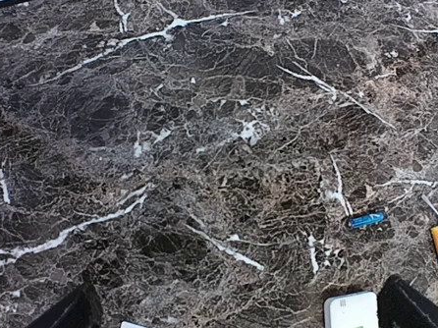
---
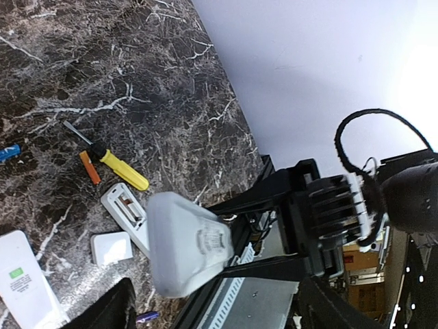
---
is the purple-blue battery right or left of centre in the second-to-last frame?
Right
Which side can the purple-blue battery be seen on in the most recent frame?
Left
